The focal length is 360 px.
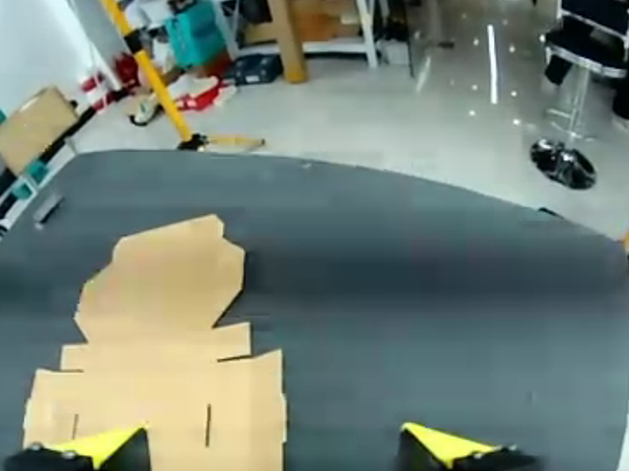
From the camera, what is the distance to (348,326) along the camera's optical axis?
359 millimetres

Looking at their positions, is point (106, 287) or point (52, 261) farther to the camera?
point (52, 261)

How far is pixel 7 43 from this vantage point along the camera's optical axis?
1.999m

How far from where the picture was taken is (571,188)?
4.615 feet

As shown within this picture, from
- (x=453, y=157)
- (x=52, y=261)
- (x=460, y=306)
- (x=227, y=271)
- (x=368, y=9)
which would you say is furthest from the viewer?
(x=368, y=9)

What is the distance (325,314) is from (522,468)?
0.316 m

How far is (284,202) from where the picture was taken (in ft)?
1.622

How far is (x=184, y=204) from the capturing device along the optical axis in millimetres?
542

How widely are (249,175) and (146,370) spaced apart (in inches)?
12.80

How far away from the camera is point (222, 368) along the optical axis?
1.146 feet

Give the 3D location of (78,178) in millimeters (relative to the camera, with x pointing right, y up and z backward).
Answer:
(-544, 155, -716)

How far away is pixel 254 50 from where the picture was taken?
2.685 metres

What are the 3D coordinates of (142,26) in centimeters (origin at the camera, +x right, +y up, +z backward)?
(-149.1, 202.7, -269.6)

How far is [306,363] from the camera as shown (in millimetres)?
341

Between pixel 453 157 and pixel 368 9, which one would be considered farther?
pixel 368 9

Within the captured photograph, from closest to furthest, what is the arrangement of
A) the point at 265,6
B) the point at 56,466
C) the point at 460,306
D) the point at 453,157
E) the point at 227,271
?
the point at 56,466, the point at 460,306, the point at 227,271, the point at 453,157, the point at 265,6

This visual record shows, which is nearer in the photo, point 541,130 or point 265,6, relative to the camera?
point 541,130

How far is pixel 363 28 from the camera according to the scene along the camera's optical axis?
2.176 metres

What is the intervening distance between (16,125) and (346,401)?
1515 mm

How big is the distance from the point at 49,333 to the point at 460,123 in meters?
1.993

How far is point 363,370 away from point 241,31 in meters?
3.034

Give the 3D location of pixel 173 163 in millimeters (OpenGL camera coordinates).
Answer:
(-258, 142, -633)

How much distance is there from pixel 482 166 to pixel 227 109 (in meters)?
1.670
